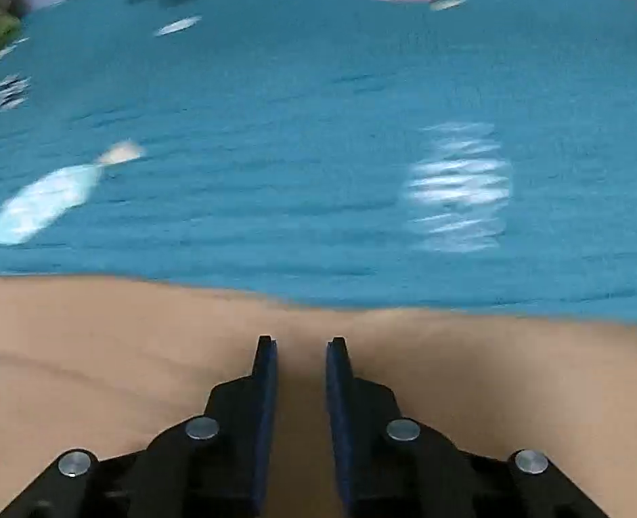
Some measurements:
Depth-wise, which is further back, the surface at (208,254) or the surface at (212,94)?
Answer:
surface at (212,94)
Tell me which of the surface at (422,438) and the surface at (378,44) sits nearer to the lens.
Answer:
surface at (422,438)
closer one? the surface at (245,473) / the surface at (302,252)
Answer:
surface at (245,473)
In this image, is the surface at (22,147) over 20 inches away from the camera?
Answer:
no
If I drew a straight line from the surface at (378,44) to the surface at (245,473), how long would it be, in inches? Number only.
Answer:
11.8
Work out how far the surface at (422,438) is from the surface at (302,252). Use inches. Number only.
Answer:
4.2
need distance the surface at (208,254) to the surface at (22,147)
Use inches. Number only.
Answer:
10.0
